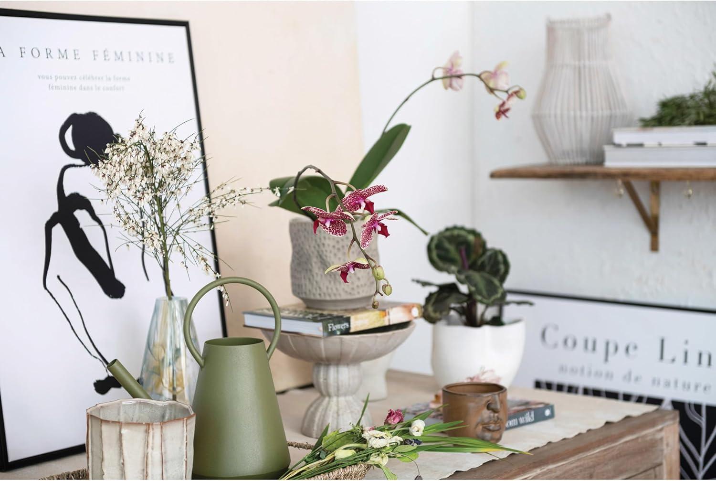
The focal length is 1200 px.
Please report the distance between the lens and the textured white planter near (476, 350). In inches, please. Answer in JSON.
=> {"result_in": 78.4}
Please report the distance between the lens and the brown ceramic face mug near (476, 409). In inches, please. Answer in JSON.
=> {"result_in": 67.5}
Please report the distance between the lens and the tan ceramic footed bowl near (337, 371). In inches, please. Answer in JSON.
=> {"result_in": 69.5}
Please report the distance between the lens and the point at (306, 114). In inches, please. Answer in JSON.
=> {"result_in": 84.5}
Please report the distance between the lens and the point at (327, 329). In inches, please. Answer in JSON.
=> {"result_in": 67.2}
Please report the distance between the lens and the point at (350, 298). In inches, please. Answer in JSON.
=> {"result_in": 70.0}
